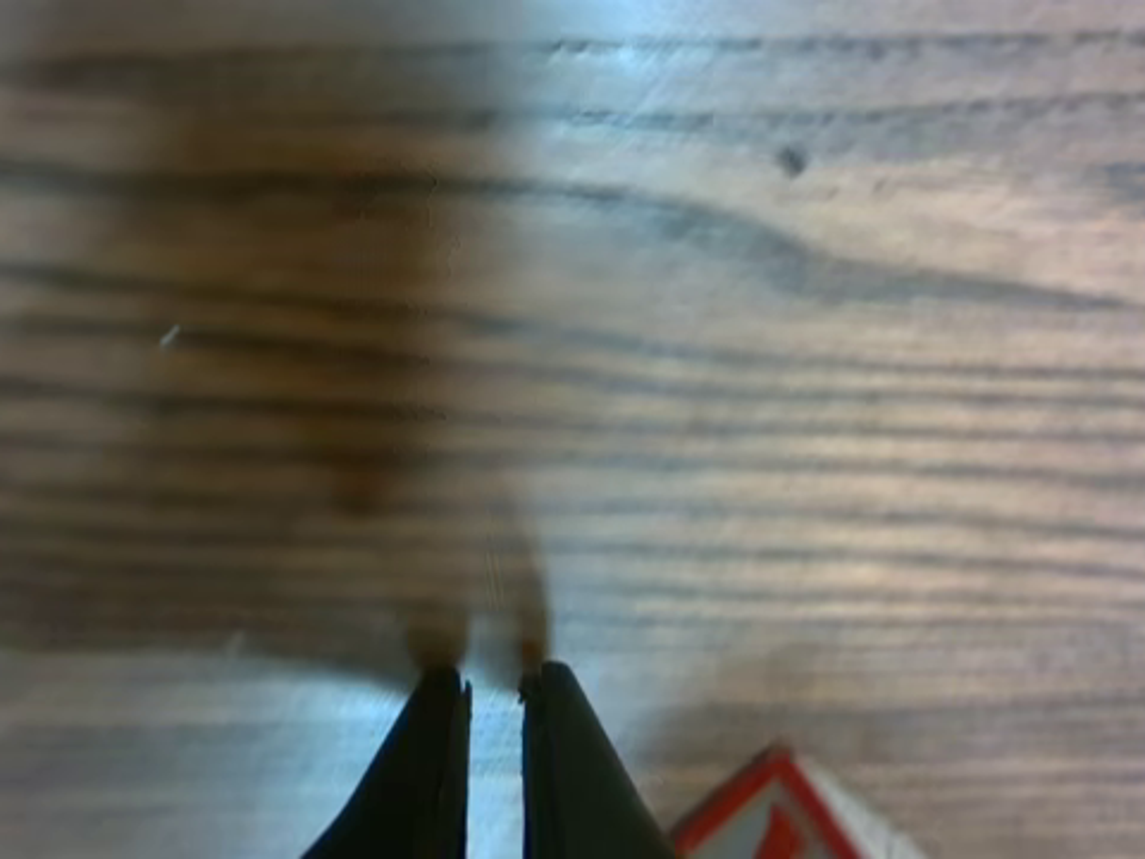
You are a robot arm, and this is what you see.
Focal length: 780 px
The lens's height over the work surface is 0.084 metres.
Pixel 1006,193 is 0.000 metres above the work surface.
